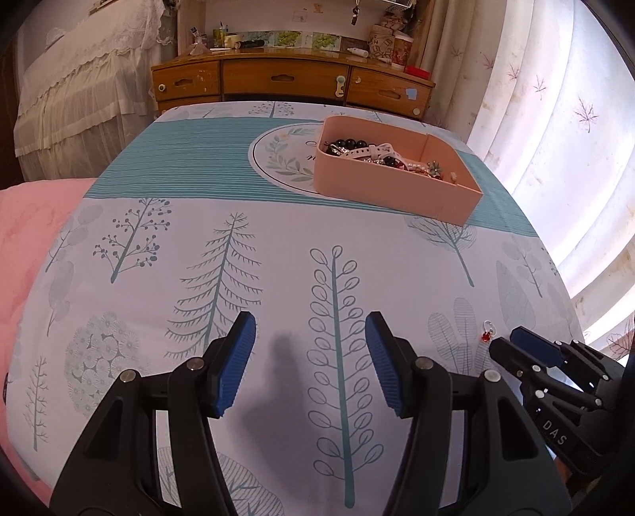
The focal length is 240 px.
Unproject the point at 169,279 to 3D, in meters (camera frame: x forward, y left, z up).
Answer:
(0.163, 0.108, -0.023)

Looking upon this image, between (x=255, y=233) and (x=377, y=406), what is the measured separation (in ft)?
0.524

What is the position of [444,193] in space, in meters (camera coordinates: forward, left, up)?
(0.213, -0.132, 0.055)

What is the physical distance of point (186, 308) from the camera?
151 mm

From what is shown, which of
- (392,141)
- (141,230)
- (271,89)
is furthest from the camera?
(271,89)

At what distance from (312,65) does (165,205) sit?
81.7 cm

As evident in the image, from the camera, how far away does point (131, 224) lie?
0.194 metres

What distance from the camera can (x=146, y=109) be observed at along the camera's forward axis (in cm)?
80.9

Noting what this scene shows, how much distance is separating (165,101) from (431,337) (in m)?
1.194

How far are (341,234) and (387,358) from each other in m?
0.139

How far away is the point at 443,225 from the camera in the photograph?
0.770ft

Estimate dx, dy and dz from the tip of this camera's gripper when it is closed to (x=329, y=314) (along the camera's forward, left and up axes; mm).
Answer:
(30, -12, -9)

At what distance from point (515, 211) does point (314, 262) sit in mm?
349

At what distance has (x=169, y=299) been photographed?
0.501 ft

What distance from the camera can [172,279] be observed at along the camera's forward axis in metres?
0.164

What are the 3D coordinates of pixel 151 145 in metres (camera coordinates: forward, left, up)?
(0.296, 0.250, 0.162)

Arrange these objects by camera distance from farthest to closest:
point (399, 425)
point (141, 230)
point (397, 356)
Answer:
point (141, 230) > point (399, 425) > point (397, 356)

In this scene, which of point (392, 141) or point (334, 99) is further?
point (334, 99)

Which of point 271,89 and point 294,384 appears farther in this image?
point 271,89

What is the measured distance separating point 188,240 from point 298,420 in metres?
0.161

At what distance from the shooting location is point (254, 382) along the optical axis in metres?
0.127

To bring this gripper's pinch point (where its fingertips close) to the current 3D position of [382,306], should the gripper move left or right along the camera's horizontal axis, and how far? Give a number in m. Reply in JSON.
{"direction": "right", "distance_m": 0.051}

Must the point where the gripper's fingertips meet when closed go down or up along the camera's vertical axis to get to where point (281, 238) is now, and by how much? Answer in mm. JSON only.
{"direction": "up", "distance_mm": 44}

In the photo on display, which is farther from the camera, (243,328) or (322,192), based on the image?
(322,192)

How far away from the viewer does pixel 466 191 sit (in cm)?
20.4

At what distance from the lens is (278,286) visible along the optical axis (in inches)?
6.73

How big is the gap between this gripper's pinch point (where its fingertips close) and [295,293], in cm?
4.0
